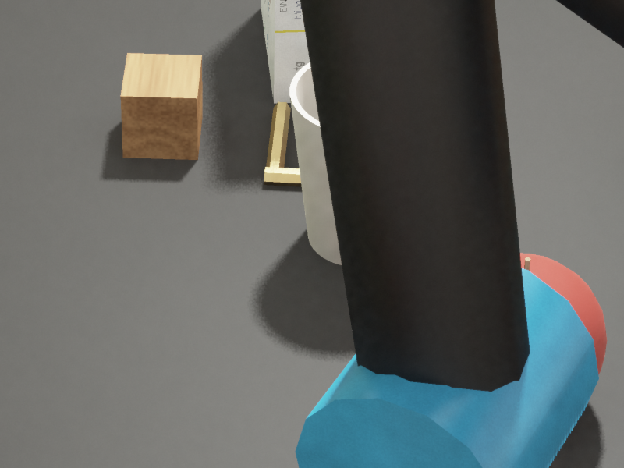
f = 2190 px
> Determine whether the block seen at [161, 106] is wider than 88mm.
no
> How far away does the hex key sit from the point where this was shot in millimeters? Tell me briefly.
Along the camera's viewing axis, the hex key is 1139mm out.
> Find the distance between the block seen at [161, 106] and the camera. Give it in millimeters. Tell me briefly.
The distance between the lens and the block seen at [161, 106] is 1123mm.
